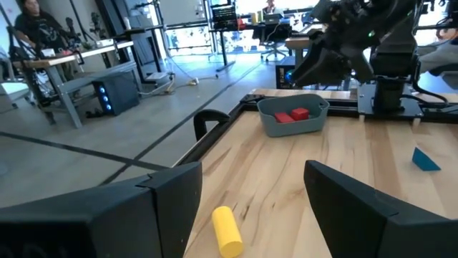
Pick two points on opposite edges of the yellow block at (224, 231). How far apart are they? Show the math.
Physical size: about 2.8 cm
Edges: (216, 234), (238, 229)
Size in the image = sqrt((238 - 216)^2 + (234 - 229)^2) = 23 px
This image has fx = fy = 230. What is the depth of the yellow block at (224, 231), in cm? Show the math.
Distance = focal length * physical size / size in the image = 230 * 2.8 / 23 = 28.0 cm
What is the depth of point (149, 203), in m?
0.06
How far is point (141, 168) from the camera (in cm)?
196.7
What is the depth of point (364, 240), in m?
0.07
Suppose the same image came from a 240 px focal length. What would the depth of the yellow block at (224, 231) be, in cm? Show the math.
Distance = focal length * physical size / size in the image = 240 * 2.8 / 23 = 29.2 cm
